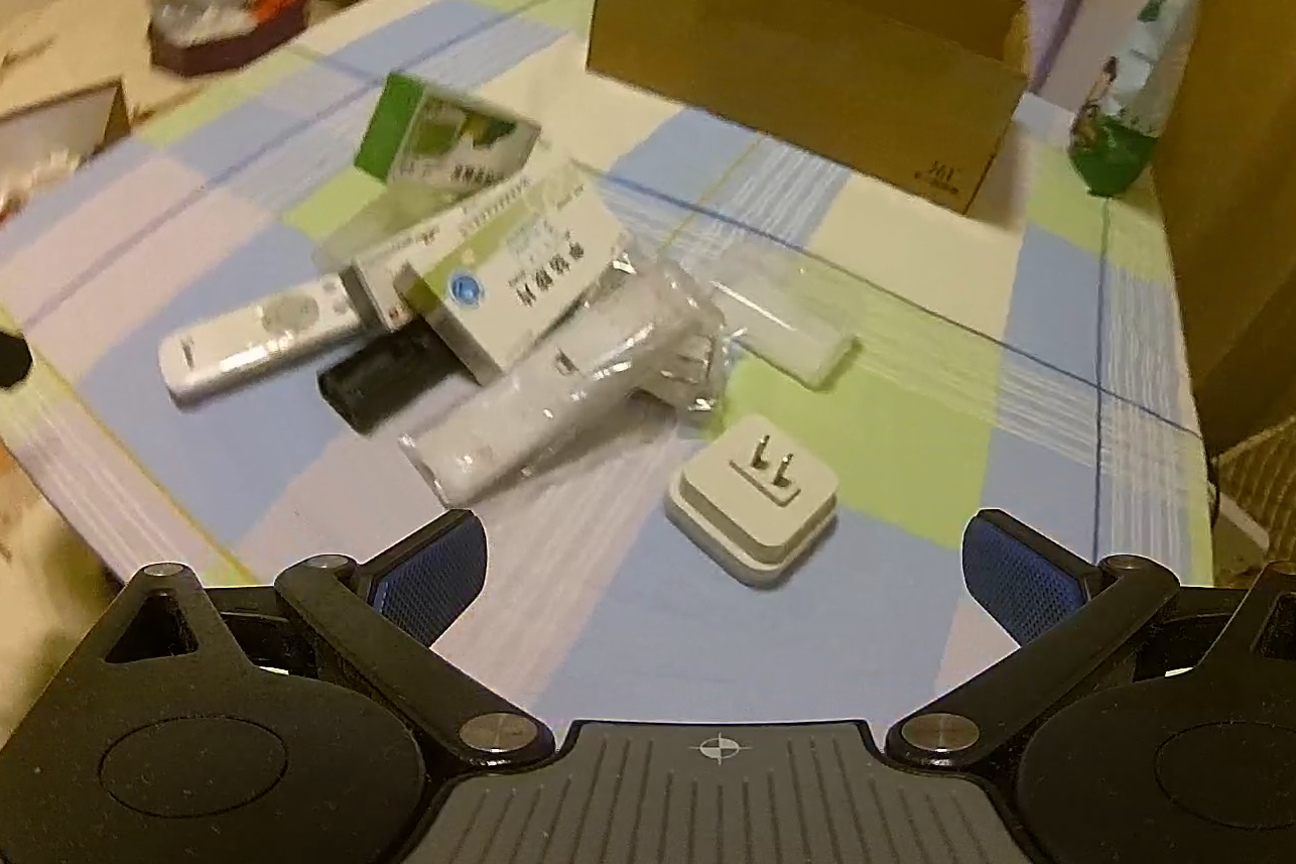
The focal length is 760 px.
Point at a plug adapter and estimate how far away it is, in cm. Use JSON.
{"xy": [753, 503], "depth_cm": 31.2}
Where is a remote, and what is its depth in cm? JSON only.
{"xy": [256, 337], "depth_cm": 32.7}
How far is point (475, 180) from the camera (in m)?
0.42
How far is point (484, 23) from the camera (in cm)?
63.1
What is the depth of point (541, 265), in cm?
37.4
